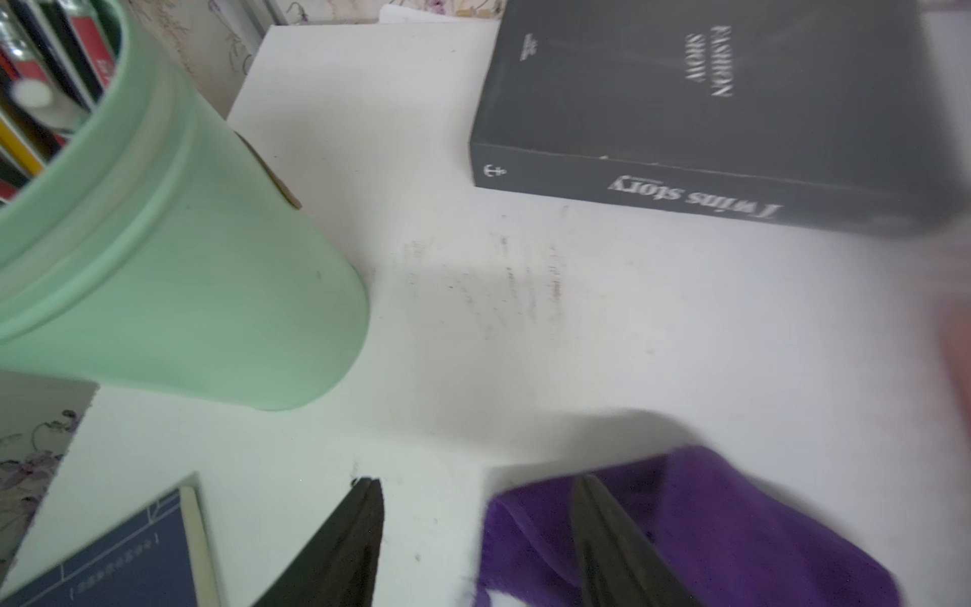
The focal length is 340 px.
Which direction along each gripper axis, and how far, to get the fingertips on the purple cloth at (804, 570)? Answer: right 0.134 m, then down 0.068 m, then forward 0.015 m
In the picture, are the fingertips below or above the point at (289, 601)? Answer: above
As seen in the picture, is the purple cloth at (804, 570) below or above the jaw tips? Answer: below
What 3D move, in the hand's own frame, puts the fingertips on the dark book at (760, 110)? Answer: right 0.170 m, then up 0.091 m, then forward 0.169 m
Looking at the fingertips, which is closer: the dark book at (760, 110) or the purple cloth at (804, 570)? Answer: purple cloth
